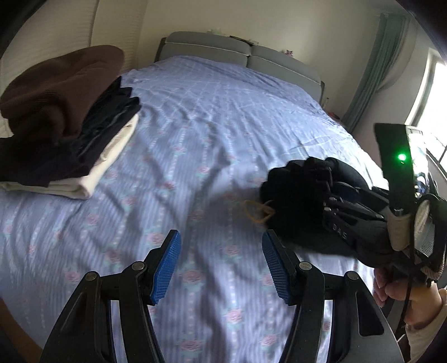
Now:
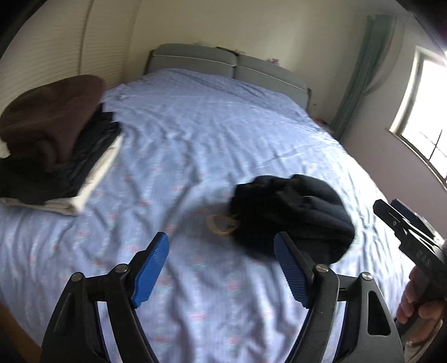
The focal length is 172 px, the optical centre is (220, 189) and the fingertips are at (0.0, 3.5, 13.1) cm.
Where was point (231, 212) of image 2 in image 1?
[263, 198]
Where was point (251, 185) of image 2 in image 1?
[286, 169]
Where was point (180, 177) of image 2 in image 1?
[206, 158]
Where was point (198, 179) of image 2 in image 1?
[226, 160]
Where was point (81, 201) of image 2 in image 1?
[92, 181]
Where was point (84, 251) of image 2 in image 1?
[94, 241]
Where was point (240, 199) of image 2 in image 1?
[273, 184]
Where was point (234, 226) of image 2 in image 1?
[269, 213]
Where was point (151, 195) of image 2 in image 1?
[174, 176]
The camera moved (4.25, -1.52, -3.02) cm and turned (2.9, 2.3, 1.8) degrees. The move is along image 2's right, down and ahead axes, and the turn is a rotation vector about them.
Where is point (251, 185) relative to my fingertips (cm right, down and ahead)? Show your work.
Same point in image 1: (286, 169)
Lens distortion: too large to triangulate
Estimated depth ~ 28.7 cm
Right of the camera = (x - centre x) * depth / focal length = (251 - 220) * 28.7 / 172 = 5.2 cm
Down from the camera = (y - centre y) * depth / focal length = (185 - 189) * 28.7 / 172 = -0.7 cm
Offset = (right, down, depth) - fingertips = (5.2, -0.7, 28.7) - (0.0, 3.5, 13.1) = (5.2, -4.2, 15.6) cm
Would closing now pinch that exact spot? no
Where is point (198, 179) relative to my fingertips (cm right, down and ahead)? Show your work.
Same point in image 1: (226, 160)
Lens distortion: small
With the camera's turn undone = (226, 160) rotated by (-2.9, -2.3, -1.8) degrees = (218, 169)
Parallax in x = 218 - 198 = 20 px
Pixels from centre = 218 - 220 = -2 px
Depth = (focal length * move right - pixels from centre * move ahead) / parallax = (172 * 4.25 - (-2) * (-3.02)) / 20 = (731 - 6.04) / 20 = 724.96 / 20 = 36.2 cm
Right of the camera ~ -4.8 cm
Down from the camera ~ -2.2 cm
Offset = (right, down, depth) - fingertips = (-4.8, -2.2, 36.2) - (0.0, 3.5, 13.1) = (-4.8, -5.7, 23.1) cm
Would closing now pinch that exact spot? no
